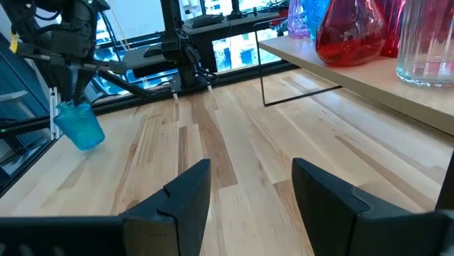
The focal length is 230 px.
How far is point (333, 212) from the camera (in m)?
0.071
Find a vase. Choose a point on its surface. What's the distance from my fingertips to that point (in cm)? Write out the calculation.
Where the fingertips would meet: at (254, 167), depth ≈ 10.9 cm
Vase: at (80, 126), depth ≈ 44.3 cm
Ahead = object depth - fingertip depth = 44.3 - 10.9 = 33.4 cm
Right of the fingertips ≈ -30.4 cm
Down from the fingertips ≈ -2.1 cm
Distance = √(ahead² + right² + down²) = √(33.4² + (-30.4)² + (-2.1)²) = 45.2 cm
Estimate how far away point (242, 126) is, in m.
0.475
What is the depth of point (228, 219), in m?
0.279
